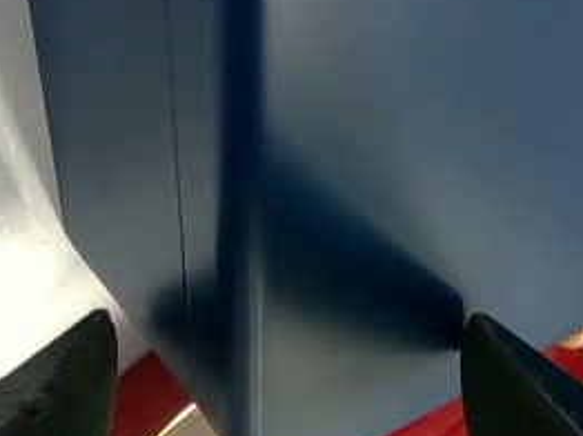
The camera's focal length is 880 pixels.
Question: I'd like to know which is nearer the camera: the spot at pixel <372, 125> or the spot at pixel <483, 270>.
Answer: the spot at pixel <372, 125>

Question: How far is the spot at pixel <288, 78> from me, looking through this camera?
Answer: around 9.8 cm

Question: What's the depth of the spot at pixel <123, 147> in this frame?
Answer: around 12.7 cm

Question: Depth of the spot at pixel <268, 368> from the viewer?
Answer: around 12.4 cm

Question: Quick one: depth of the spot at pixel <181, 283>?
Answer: around 12.4 cm

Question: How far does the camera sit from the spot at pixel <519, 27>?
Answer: around 11.5 cm

